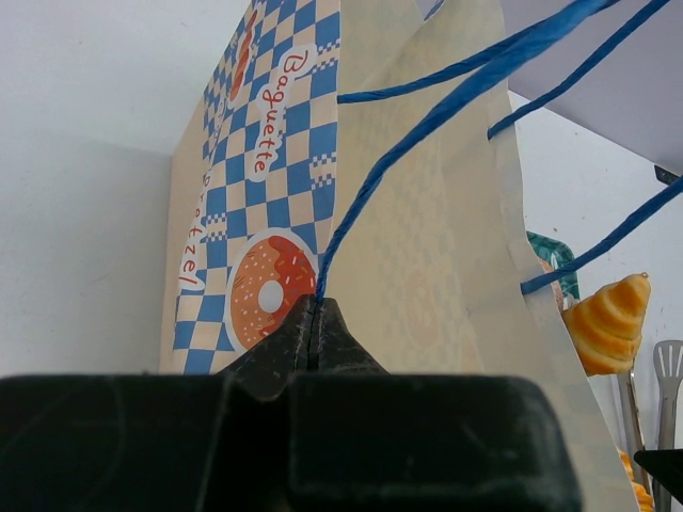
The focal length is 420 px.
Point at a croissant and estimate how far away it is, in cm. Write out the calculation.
Location: (607, 322)
Opposite edges: (601, 288), (633, 363)
Span in pixels = √((633 − 601)² + (363 − 288)²) = 82 px
Real span ≈ 8.9 cm
Distance from the camera = focal length × real span ÷ span in pixels = 420 × 8.9 ÷ 82 = 45.6 cm
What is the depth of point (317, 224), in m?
0.15
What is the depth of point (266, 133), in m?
0.17
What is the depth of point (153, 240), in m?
0.37
